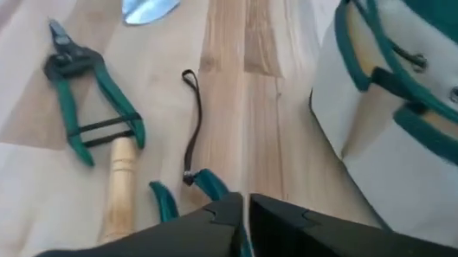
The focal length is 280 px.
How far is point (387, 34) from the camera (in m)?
0.145
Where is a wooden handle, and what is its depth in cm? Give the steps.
Pixel: (118, 220)
Opposite edges: (108, 190), (134, 193)
Apparent size = sqrt((134 - 108)^2 + (193 - 190)^2) = 26 px
Physical size: about 1.7 cm
Depth = focal length * physical size / apparent size = 280 * 1.7 / 26 = 18.3 cm
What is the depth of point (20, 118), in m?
0.207
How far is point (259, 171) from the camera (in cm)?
22.0
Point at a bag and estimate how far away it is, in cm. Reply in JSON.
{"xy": [404, 95], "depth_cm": 14.0}
